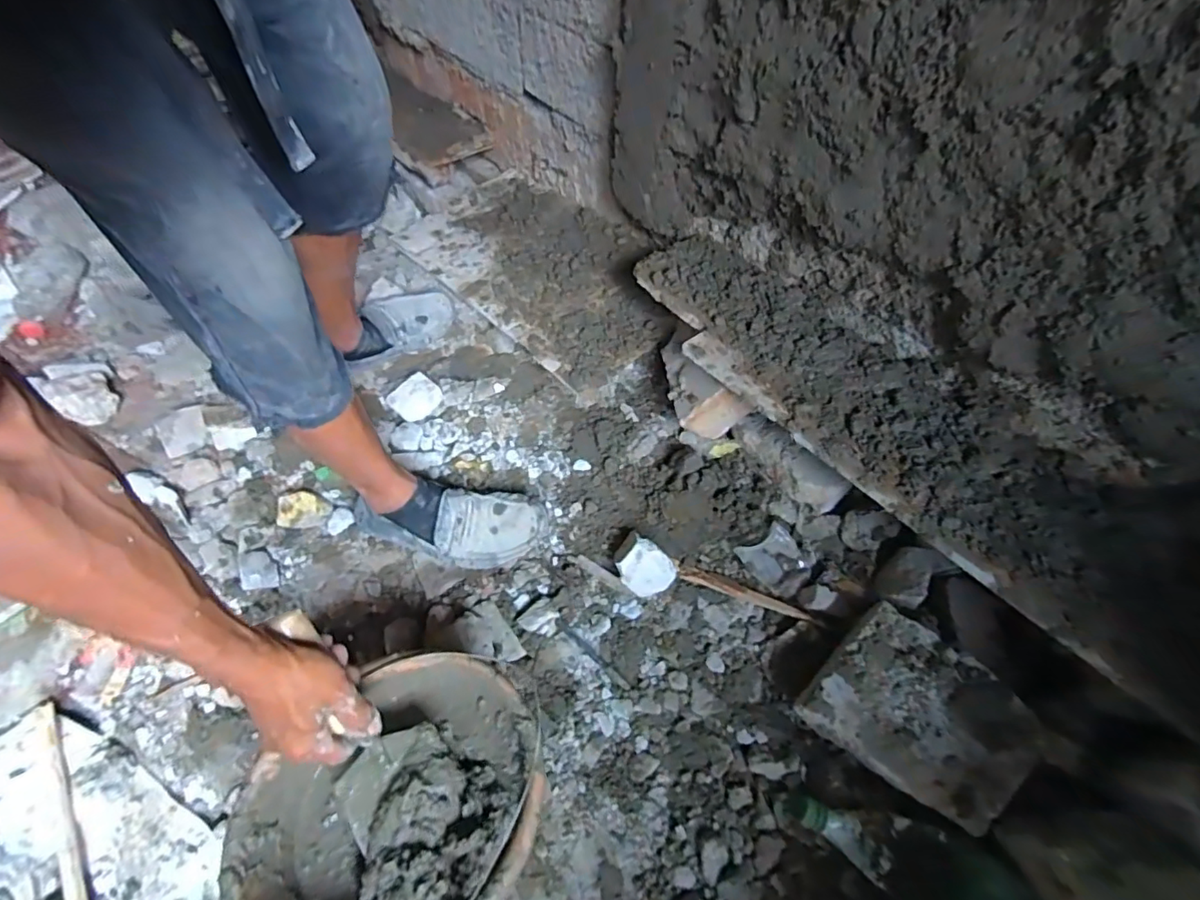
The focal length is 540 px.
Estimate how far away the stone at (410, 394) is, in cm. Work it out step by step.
Endpoints: (434, 382), (399, 417)
Physical size ≈ 8.3 cm
Apparent size = √((434 − 399)² + (417 − 382)²) = 49 px
Depth = focal length × physical size ÷ apparent size = 540 × 8.3 ÷ 49 = 91.5 cm
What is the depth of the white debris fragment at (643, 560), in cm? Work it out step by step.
Endpoints: (620, 547), (668, 589)
Physical size ≈ 8.8 cm
Apparent size = √((668 − 620)² + (589 − 547)²) = 64 px
Depth = focal length × physical size ÷ apparent size = 540 × 8.8 ÷ 64 = 74.2 cm
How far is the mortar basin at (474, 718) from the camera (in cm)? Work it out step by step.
Endpoints: (235, 803), (541, 803)
Physical size ≈ 27.7 cm
Apparent size = 541 − 235 = 306 px
Depth = focal length × physical size ÷ apparent size = 540 × 27.7 ÷ 306 = 48.9 cm
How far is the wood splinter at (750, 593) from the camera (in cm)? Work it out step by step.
Endpoints: (678, 570), (819, 620)
Physical size ≈ 20.5 cm
Apparent size = √((819 − 678)² + (620 − 570)²) = 150 px
Depth = focal length × physical size ÷ apparent size = 540 × 20.5 ÷ 150 = 73.8 cm
